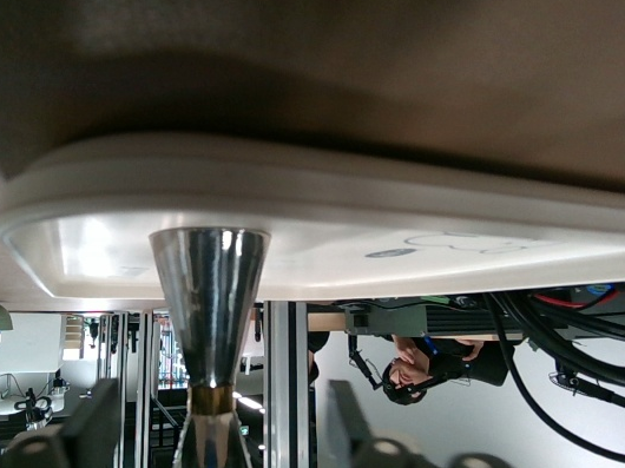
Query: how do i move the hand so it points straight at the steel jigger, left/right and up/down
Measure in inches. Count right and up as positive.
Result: +0, +2
